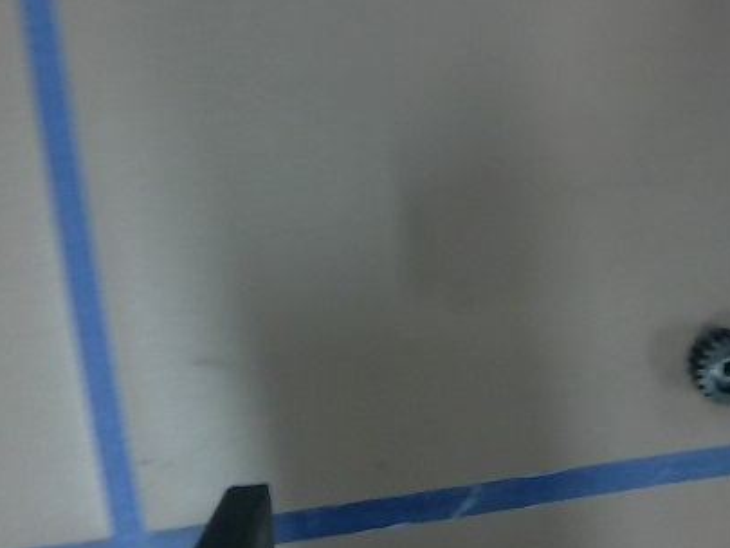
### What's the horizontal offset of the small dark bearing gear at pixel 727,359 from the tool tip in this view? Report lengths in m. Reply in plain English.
The horizontal offset in the image from the tool tip to the small dark bearing gear at pixel 727,359 is 0.069 metres right.

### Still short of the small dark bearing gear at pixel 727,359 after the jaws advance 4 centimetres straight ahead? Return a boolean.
True

